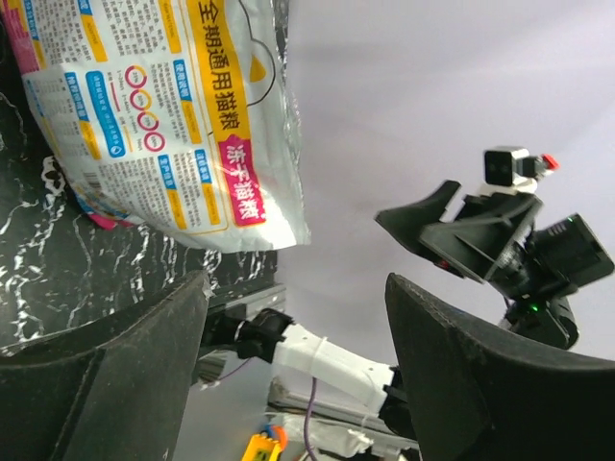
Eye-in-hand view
1. Please tell me the depth of the surface at (116, 254) as seen from the camera. Tell me briefly.
Close to 0.501 meters.
2. what is distance of the surface at (58, 59) to the camera
Tell me briefly.
0.295 meters, roughly.
3. Taking the surface at (134, 87) as the reference, how far behind it is the surface at (614, 112) in depth? Tell me briefly.
0.377 meters farther.
4. What's the as-the-crow-flies distance from the surface at (116, 254) to the surface at (614, 112)? Tell me briefly.
Close to 0.876 meters.
5. How far does the surface at (143, 390) sit from the surface at (134, 87)? Tell me briefly.
It comes to 0.283 meters.
6. Is the surface at (584, 113) less than 1.6 meters from the camera?
yes
7. Please estimate how far the surface at (584, 113) lies from the surface at (273, 254). Tell me briefly.
Around 0.699 meters.
8. Which is nearest the camera out of the surface at (143, 390) and the surface at (273, 254)? Tell me briefly.
The surface at (143, 390) sits closer.
